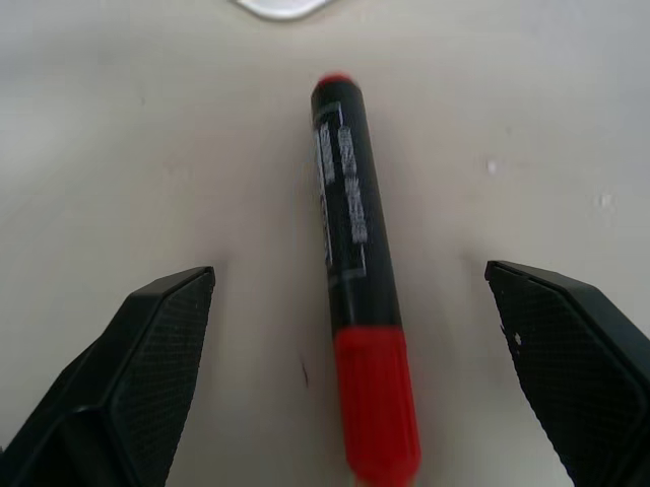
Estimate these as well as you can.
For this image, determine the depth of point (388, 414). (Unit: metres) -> Estimated at 0.083 meters.
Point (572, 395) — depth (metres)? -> Somewhere near 0.068 meters.
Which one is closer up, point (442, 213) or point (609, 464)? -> The nearer one is point (609, 464).
